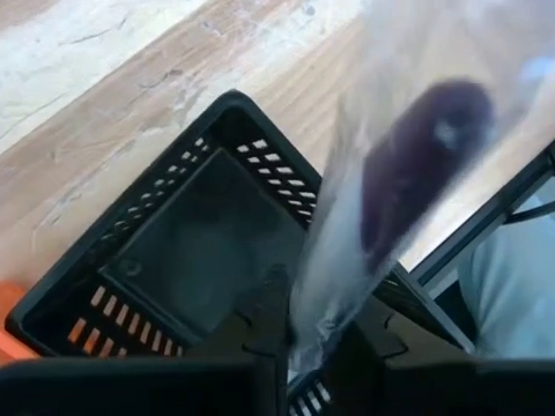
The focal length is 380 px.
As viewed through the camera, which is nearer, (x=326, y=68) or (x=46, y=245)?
(x=46, y=245)

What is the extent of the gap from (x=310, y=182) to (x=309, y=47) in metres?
0.087

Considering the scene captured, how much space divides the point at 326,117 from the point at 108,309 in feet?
0.475

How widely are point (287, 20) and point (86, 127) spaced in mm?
109

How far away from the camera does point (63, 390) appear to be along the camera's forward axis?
35mm

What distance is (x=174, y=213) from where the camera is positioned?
0.601 ft

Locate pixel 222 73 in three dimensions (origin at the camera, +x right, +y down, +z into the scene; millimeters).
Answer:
(-27, -65, 181)

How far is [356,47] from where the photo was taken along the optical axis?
199mm

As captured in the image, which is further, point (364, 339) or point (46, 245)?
point (46, 245)

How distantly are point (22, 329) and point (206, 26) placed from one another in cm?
14.7

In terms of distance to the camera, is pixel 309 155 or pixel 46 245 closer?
pixel 46 245

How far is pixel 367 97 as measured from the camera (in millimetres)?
203

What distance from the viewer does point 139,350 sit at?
16.4cm

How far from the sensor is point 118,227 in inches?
5.48

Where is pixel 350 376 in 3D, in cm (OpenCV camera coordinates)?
(1.4, 3.3, 7.3)

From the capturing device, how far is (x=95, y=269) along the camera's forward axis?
16.7cm

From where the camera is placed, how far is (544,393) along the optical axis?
36 mm

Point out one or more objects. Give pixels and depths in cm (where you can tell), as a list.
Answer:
- clear wrapper [399, 173]
- black basket [180, 250]: 18.7 cm
